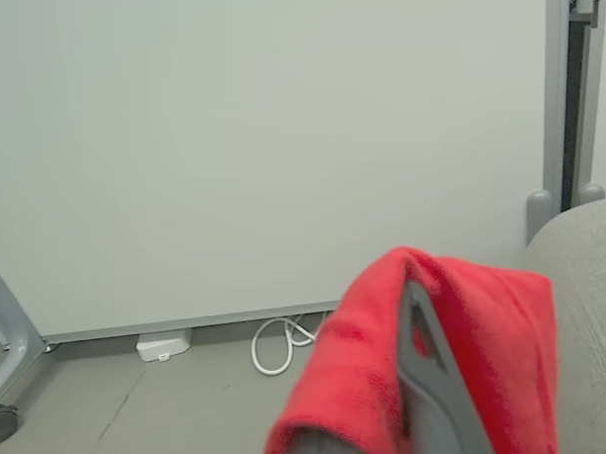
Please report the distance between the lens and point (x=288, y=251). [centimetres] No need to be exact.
Roughly 82 centimetres.
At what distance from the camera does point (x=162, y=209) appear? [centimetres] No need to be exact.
I'd say 82 centimetres.
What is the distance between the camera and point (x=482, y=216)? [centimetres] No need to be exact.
73 centimetres from the camera.
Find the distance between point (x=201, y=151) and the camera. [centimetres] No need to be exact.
About 76 centimetres.
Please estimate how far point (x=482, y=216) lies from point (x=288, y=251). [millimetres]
Roughly 321 millimetres in a straight line.
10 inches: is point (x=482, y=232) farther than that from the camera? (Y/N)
Y
